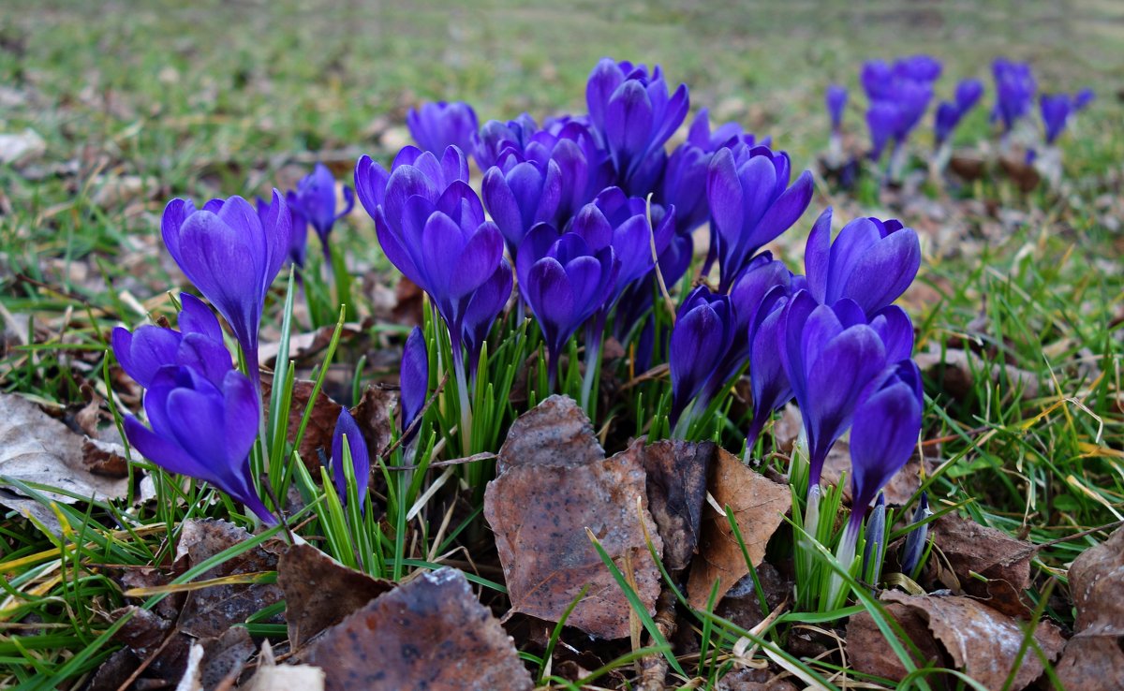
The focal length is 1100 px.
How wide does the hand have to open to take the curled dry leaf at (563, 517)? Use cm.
4.1 centimetres
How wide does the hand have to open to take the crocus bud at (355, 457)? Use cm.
0.9 centimetres
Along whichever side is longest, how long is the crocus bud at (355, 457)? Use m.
0.026 metres
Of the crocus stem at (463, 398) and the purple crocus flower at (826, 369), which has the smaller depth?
the purple crocus flower
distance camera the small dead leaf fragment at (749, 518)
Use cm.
28.5 centimetres
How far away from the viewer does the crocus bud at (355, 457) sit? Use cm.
28.0 centimetres
